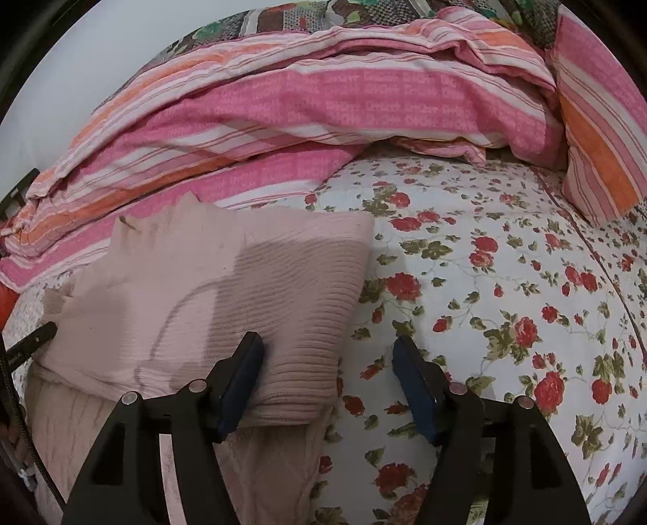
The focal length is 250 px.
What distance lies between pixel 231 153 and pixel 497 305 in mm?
297

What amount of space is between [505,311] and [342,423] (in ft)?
0.34

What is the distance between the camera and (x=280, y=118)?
0.697 ft

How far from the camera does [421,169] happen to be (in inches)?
9.67

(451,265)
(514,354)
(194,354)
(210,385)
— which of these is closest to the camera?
(210,385)

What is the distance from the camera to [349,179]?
0.25m

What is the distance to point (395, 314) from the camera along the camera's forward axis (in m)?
0.13

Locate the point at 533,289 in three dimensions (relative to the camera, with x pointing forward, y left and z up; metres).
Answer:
(0.118, -0.129, -0.009)

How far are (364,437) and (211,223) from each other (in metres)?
0.21

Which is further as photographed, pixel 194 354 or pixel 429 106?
pixel 429 106

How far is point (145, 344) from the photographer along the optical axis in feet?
0.41

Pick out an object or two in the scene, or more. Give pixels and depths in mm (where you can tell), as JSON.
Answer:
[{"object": "bare floral sheet", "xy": [505, 303], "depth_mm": 117}, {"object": "sweater", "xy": [242, 283], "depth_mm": 142}, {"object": "striped pillow", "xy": [598, 133]}]

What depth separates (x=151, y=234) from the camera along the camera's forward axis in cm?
22.1

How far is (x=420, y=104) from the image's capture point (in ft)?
0.65

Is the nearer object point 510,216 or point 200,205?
point 510,216

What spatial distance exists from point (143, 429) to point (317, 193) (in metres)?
0.23

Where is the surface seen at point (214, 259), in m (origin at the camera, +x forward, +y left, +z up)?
(0.169, 0.083, 0.011)

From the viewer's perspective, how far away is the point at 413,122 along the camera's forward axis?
21.0cm
